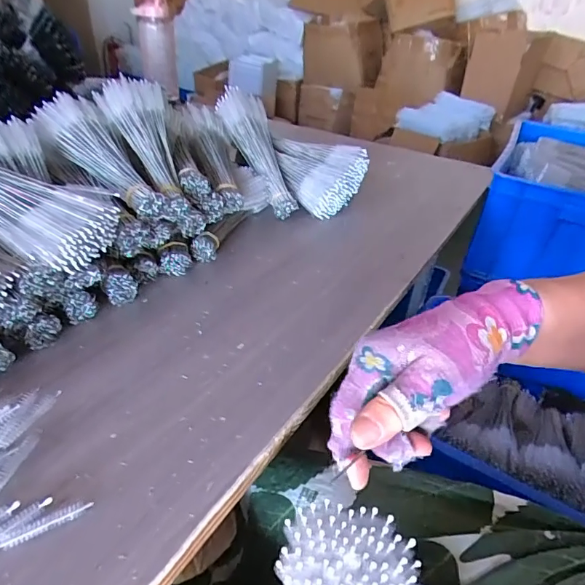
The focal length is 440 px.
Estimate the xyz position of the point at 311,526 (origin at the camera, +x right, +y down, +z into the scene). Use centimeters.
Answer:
(1.1, 13.8, 26.1)

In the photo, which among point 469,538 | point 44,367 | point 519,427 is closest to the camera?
point 469,538

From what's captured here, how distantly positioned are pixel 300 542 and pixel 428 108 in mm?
2387

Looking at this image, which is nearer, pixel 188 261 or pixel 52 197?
pixel 52 197

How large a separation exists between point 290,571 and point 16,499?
0.677 ft

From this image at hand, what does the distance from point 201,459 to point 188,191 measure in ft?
1.170

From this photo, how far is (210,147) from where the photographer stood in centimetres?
71.3

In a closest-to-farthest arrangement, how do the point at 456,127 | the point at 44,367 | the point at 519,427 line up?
1. the point at 44,367
2. the point at 519,427
3. the point at 456,127

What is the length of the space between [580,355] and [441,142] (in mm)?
2172

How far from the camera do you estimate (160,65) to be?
1411 millimetres

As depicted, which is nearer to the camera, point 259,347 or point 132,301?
point 259,347

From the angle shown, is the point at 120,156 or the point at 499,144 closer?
the point at 120,156

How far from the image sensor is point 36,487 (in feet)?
1.061

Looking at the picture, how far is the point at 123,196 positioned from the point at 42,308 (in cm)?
16.5

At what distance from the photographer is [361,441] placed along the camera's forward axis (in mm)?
236

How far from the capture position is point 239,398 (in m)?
0.417

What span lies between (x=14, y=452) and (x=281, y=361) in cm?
24.2

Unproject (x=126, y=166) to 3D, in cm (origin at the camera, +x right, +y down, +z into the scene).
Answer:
(-20.8, -15.7, 55.3)

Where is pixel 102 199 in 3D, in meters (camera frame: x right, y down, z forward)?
(-0.205, -0.100, 0.476)

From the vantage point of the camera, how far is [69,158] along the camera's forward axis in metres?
0.572

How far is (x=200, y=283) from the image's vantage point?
1.882ft

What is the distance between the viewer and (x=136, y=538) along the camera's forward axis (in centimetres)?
30.4

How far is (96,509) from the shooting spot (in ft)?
1.041
